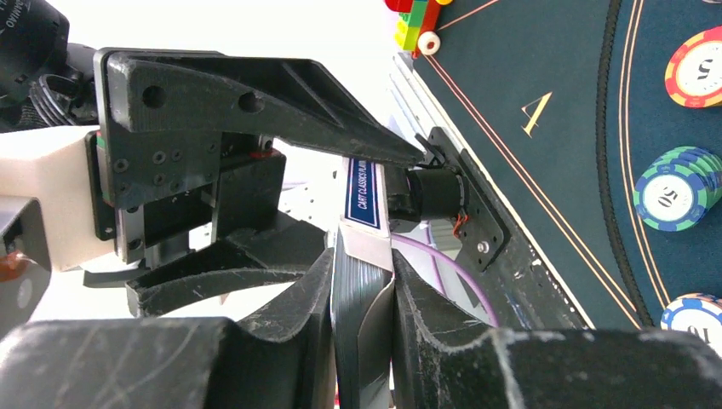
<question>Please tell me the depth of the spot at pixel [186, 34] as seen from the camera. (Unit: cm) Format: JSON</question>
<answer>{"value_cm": 54.3}</answer>
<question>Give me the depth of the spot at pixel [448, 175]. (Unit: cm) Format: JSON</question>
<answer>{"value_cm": 44.4}</answer>
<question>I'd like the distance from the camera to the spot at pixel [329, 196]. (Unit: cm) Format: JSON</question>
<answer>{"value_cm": 40.3}</answer>
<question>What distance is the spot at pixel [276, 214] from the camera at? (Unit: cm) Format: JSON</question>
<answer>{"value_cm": 23.7}</answer>
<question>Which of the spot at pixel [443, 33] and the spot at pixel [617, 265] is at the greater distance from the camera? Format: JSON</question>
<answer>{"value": "spot at pixel [443, 33]"}</answer>
